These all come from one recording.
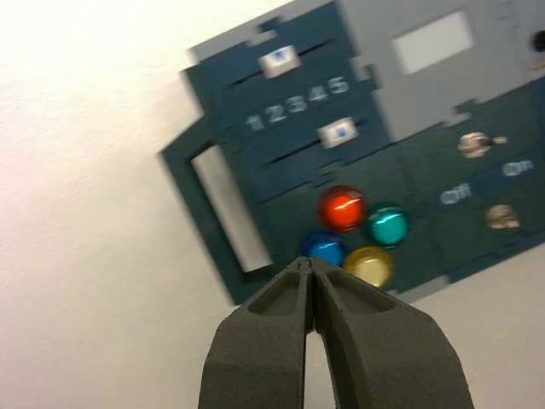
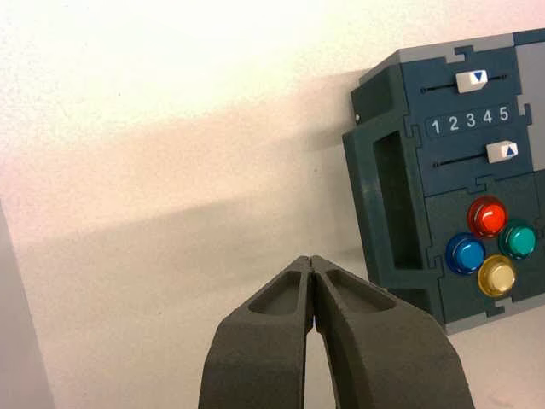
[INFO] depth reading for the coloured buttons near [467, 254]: 271 mm
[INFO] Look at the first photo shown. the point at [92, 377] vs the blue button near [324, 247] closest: the blue button near [324, 247]
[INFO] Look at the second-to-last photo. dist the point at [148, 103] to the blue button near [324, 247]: 205 mm
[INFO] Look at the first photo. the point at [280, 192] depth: 250 mm
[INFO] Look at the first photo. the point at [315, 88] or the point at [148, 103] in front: the point at [315, 88]
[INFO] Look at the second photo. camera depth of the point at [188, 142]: 333 mm
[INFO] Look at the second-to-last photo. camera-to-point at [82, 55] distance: 326 mm
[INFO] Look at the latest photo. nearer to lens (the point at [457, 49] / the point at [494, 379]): the point at [457, 49]
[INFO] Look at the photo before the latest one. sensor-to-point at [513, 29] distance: 236 mm
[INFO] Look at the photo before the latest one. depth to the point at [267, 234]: 254 mm
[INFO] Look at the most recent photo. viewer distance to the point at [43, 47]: 314 mm
